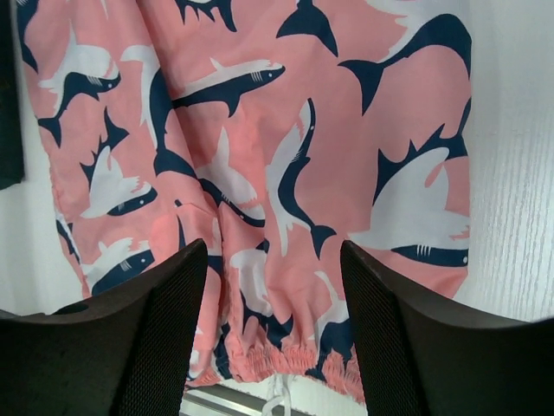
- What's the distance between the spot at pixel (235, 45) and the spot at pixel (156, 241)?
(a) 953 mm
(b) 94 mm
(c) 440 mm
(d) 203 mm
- (d) 203 mm
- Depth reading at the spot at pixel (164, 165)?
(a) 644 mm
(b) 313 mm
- (b) 313 mm
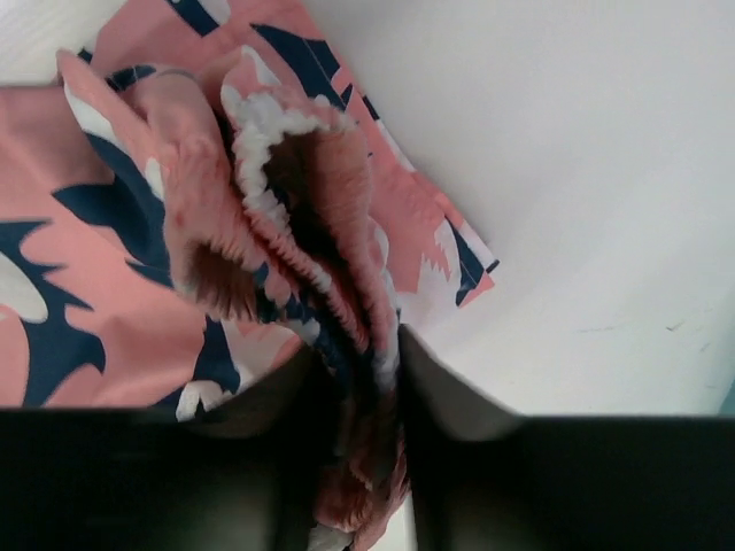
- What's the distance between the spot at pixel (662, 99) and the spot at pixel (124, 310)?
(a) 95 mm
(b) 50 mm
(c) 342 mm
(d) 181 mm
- (c) 342 mm
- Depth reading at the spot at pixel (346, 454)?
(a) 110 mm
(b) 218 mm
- (a) 110 mm
